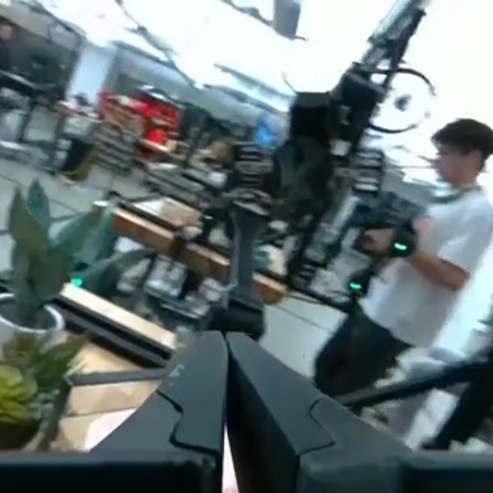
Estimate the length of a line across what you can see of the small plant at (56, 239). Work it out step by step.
True size ~ 14.5 cm
Opposite edges: (9, 271), (110, 204)
Size in pixels = sqrt((110 - 9)**2 + (271 - 204)**2) = 121 px
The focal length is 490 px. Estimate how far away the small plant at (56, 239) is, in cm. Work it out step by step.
Depth = focal length * true size / size in pixels = 490 * 14.5 / 121 = 58.7 cm
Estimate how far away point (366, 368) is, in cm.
203.8
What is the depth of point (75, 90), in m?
5.020
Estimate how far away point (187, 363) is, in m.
0.087
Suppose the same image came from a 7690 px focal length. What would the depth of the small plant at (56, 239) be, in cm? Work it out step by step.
Depth = focal length * true size / size in pixels = 7690 * 14.5 / 121 = 921.5 cm
